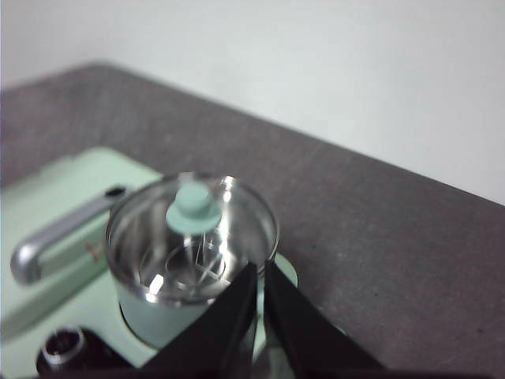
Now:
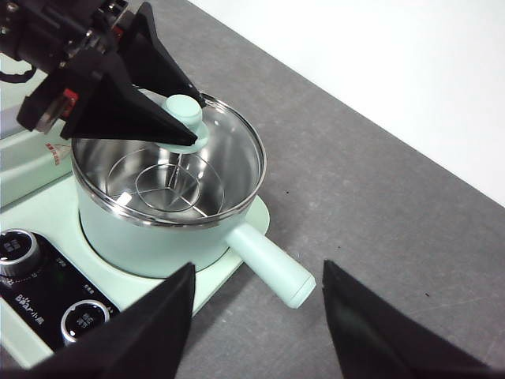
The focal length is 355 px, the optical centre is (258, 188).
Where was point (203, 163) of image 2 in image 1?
[225, 235]
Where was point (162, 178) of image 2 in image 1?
[189, 256]
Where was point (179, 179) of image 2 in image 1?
[205, 254]
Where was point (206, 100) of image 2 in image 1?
[216, 181]
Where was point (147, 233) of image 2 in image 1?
[181, 313]
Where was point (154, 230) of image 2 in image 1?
[186, 310]
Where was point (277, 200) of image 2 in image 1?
[305, 257]
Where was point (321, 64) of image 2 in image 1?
[325, 121]
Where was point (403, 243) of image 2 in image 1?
[443, 279]
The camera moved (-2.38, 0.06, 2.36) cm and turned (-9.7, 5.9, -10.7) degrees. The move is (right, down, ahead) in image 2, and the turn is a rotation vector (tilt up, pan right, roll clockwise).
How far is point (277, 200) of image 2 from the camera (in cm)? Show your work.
Same point in image 1: (305, 257)
Lens distortion: small
Without the rotation = (305, 257) rotated by (9.7, -5.9, 10.7) degrees = (260, 200)
Parallax in x = 260 - 277 = -17 px
Pixels from centre = 260 - 258 = 2 px
Depth = (focal length * move right - pixels from centre * move ahead) / parallax = (355 * (-2.38) - 2 * 2.36) / (-17) = (-844.9 - 4.72) / (-17) = -849.62 / (-17) = 50.0 cm
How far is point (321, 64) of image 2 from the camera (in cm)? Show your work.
Same point in image 1: (325, 121)
Lens distortion: small
Without the rotation = (325, 121) rotated by (9.7, -5.9, 10.7) degrees = (307, 69)
Parallax in x = 307 - 321 = -14 px
Pixels from centre = 307 - 258 = 49 px
Depth = (focal length * move right - pixels from centre * move ahead) / parallax = (355 * (-2.38) - 49 * 2.36) / (-14) = (-844.9 - 115.64) / (-14) = -960.54 / (-14) = 68.6 cm
